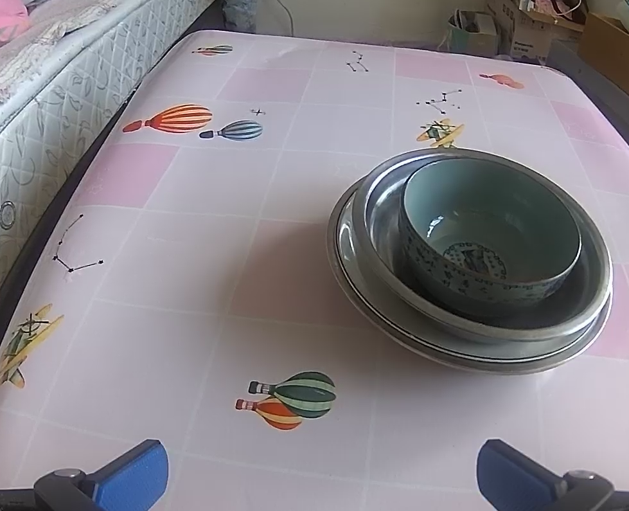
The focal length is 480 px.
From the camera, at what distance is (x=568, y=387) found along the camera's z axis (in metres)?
0.265

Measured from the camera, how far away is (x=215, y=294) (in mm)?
321

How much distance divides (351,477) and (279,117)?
0.374 metres

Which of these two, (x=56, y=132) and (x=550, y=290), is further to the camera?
(x=56, y=132)

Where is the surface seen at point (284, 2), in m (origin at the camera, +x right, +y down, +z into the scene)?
(-0.121, -1.040, 1.767)

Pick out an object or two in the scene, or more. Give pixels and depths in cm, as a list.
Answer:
- metal bowl (592, 286): 25.7 cm
- printed balloon (293, 399): 26.5 cm
- wider metal plate (351, 274): 27.6 cm
- pink table (203, 254): 34.8 cm
- teal ceramic bowl (492, 242): 31.7 cm

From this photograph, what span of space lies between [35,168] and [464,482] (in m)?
0.761

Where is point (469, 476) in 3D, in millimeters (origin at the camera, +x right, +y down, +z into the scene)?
(84, 117, 229)

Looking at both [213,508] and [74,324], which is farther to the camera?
[74,324]

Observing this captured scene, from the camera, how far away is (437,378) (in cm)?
27.4

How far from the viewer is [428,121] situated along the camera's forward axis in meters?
0.491

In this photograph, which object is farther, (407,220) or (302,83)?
(302,83)

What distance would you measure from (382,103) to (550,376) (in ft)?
1.172

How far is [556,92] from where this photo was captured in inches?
22.80

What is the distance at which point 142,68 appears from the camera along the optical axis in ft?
3.493

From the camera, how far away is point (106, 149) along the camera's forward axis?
1.507 feet

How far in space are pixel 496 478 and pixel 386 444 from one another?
0.456 ft

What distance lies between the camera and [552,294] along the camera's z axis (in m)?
0.259
